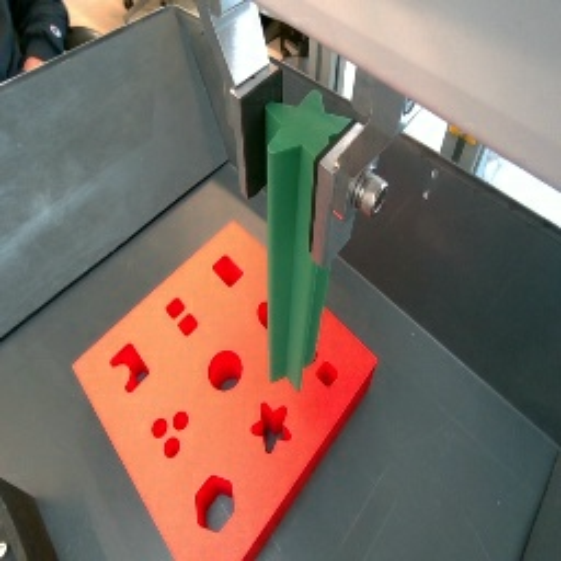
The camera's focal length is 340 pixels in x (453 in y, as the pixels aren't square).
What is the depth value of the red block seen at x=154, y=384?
0.346 m
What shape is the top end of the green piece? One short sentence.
The top end of the green piece is star-shaped.
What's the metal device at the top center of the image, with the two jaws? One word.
Gripper
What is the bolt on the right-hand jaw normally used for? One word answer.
Fastening
